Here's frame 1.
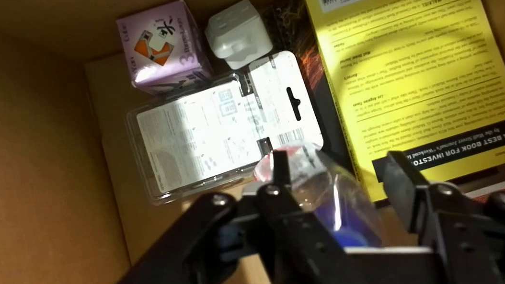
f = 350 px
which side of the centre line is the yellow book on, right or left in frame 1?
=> right
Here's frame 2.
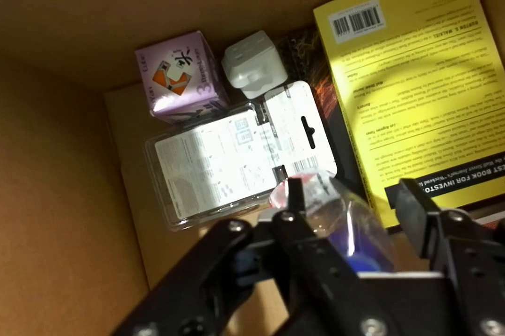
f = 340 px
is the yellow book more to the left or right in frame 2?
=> right
